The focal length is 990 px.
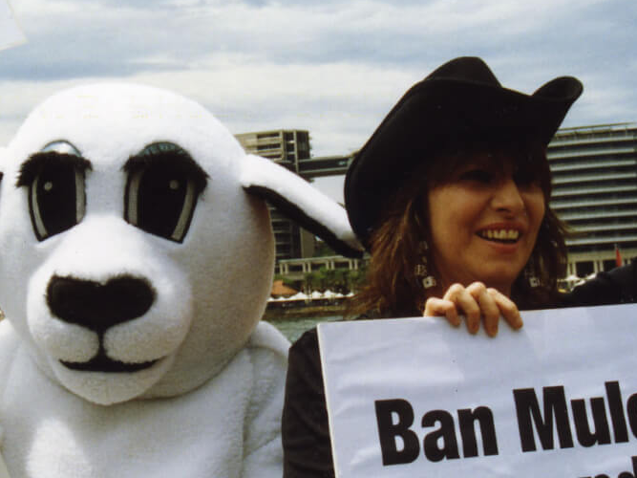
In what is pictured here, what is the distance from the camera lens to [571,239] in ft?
6.57

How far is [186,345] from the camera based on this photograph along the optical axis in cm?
195

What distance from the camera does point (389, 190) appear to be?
187 centimetres

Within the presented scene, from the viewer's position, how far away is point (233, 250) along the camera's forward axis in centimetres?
198

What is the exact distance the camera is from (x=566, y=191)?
2.57 metres

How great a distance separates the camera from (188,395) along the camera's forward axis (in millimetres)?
1997

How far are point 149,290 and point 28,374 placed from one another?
396 mm

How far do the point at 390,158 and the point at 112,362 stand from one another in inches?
25.1

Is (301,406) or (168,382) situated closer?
(301,406)

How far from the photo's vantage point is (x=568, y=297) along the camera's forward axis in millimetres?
1966

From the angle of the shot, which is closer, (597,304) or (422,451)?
(422,451)

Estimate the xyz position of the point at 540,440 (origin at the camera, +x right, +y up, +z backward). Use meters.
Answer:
(0.34, -0.31, -1.60)

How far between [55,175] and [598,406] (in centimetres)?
106

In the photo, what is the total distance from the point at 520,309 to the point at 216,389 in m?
0.61

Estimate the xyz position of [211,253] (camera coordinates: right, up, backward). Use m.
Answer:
(-0.21, -0.03, -1.94)

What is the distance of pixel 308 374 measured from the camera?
1.67 meters

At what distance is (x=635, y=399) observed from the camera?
1.68 m

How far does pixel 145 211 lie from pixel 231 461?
20.2 inches

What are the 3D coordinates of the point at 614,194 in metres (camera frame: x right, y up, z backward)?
(7.08, 1.08, -25.17)

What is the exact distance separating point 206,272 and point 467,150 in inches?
21.5
